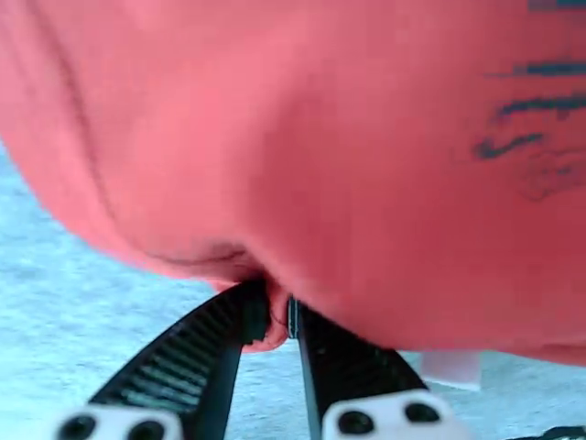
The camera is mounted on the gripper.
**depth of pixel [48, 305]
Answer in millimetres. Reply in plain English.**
The range from the camera to pixel [48, 305] is 117 mm.

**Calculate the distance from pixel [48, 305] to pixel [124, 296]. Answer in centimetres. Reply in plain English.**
The real-world distance between pixel [48, 305] and pixel [124, 296] is approximately 2.5 cm.

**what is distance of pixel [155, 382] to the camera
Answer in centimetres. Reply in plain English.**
From the viewpoint of this photo, pixel [155, 382] is 8.6 cm away.

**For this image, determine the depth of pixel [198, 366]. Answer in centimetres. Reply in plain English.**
In this image, the depth of pixel [198, 366] is roughly 9.0 cm.

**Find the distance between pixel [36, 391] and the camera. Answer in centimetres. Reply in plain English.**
The z-distance from the camera to pixel [36, 391] is 18.7 cm.

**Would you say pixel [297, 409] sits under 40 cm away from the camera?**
yes

